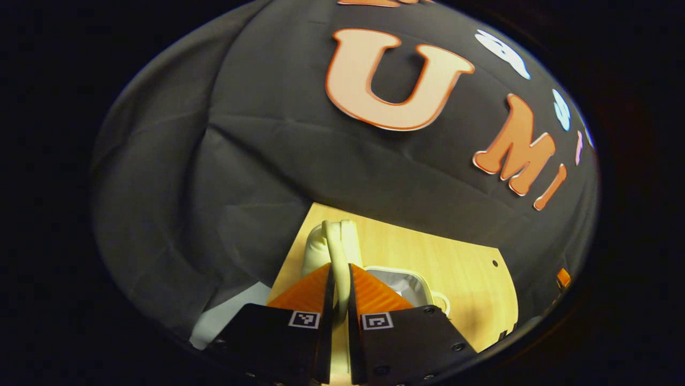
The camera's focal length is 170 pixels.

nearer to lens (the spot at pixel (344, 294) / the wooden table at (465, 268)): The spot at pixel (344, 294)
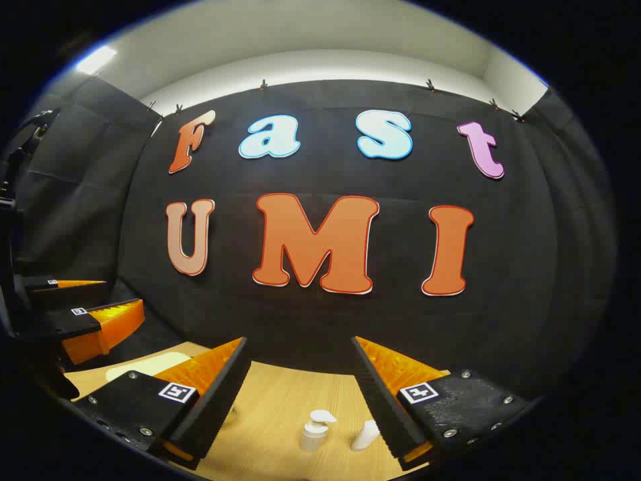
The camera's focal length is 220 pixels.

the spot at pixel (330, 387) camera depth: 54.1 centimetres
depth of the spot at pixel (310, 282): 59.8 centimetres
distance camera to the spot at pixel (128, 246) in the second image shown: 70.9 centimetres
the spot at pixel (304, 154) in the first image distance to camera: 49.1 centimetres
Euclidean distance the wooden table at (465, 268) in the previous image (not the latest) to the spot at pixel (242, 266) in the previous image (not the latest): 112.8 centimetres
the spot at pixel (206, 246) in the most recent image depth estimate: 64.4 centimetres
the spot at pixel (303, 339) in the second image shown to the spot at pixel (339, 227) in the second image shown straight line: 41.0 centimetres
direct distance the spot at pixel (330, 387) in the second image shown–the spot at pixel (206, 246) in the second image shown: 68.0 centimetres
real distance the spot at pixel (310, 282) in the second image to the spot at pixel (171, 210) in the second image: 60.8 centimetres
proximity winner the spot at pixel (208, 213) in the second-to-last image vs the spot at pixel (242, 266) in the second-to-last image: The spot at pixel (208, 213) in the second-to-last image
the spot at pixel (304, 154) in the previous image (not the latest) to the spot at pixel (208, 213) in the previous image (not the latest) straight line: 47.5 centimetres
